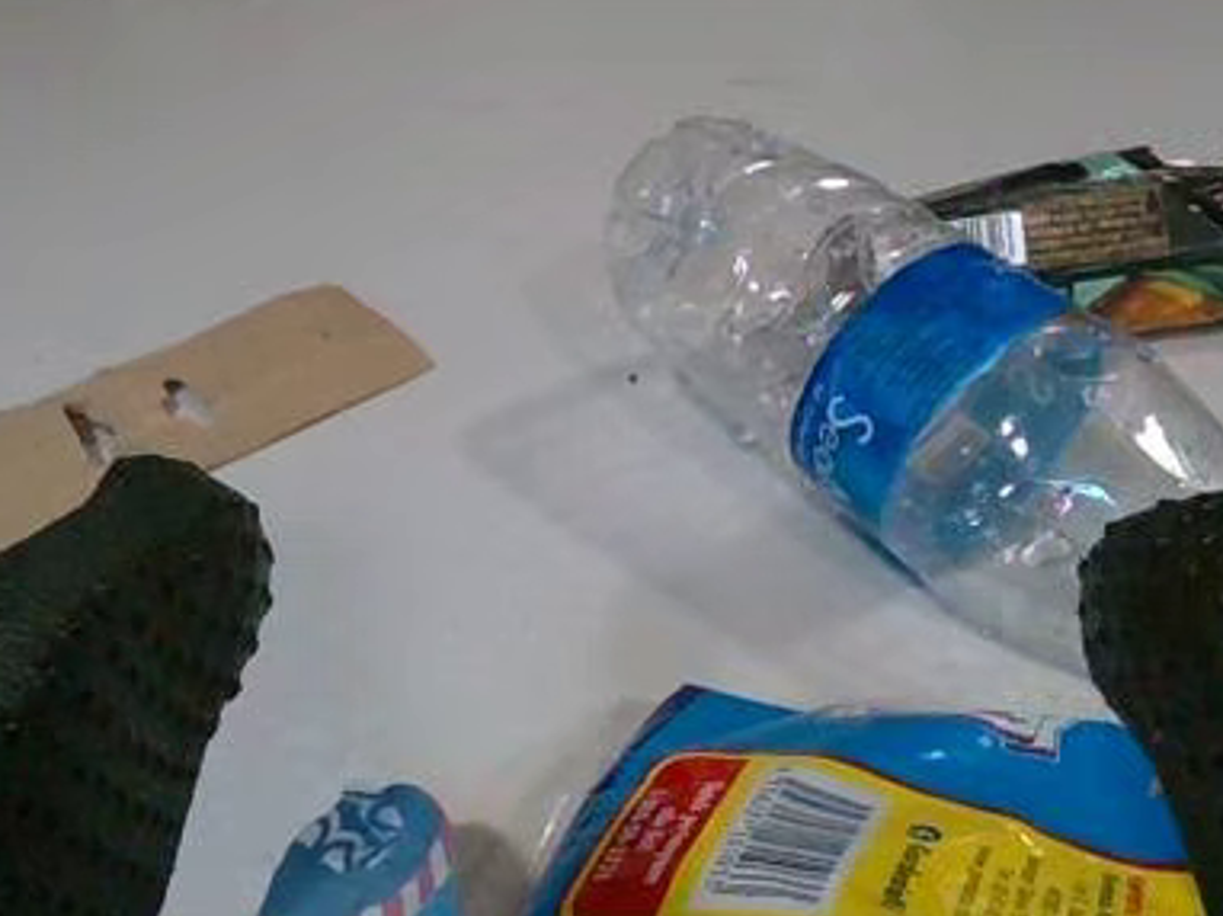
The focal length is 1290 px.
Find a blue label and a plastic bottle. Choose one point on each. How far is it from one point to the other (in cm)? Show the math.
Blue label: pixel (958, 305), depth ≈ 19.9 cm
Plastic bottle: pixel (981, 421), depth ≈ 19.6 cm
Gap in the image plane ≈ 1.8 cm
Depth gap = 19.9 - 19.6 = 0.3 cm
Total distance = √(gap in the image plane² + depth gap²) = √(1.8² + 0.3²) = 1.8 cm
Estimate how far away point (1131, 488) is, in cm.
18.9
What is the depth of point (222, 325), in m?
0.317
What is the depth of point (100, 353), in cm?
31.7
